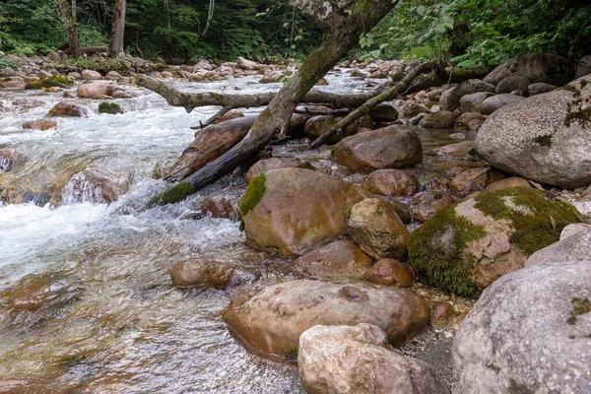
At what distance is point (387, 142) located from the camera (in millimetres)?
5559

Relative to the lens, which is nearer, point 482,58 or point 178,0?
point 482,58

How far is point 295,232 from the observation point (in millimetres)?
3896

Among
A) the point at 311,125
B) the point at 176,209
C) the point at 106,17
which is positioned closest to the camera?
the point at 176,209

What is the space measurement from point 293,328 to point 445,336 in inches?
40.9

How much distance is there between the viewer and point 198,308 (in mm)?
3135

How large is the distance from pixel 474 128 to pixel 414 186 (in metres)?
3.48

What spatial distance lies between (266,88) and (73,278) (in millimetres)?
12012

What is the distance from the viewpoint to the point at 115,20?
18.2m

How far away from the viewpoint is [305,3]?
184 inches

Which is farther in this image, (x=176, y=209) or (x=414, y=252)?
(x=176, y=209)

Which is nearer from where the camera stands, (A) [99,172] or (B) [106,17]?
(A) [99,172]

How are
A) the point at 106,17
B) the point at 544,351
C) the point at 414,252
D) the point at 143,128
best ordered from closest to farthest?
1. the point at 544,351
2. the point at 414,252
3. the point at 143,128
4. the point at 106,17

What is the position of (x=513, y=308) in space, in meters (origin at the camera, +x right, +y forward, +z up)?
(0.88, 1.60, -0.45)

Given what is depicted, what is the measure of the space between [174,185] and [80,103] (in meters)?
7.14

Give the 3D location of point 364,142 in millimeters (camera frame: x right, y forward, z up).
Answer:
(1005, 5719, 791)

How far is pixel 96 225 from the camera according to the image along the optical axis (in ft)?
16.3

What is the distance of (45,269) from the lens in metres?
3.87

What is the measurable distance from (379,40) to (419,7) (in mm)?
2710

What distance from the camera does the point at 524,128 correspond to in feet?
13.3

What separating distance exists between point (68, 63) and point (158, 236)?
15.8 meters

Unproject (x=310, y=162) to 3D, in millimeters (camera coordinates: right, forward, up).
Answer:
(235, 6086, 538)

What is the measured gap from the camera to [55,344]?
2.77 meters
